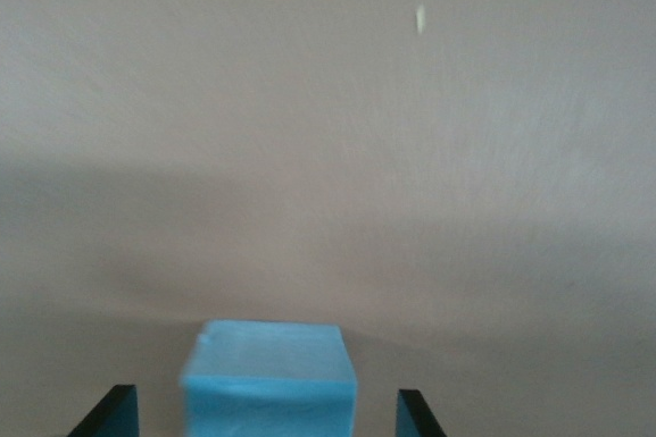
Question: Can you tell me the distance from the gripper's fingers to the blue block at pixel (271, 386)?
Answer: roughly 2.1cm

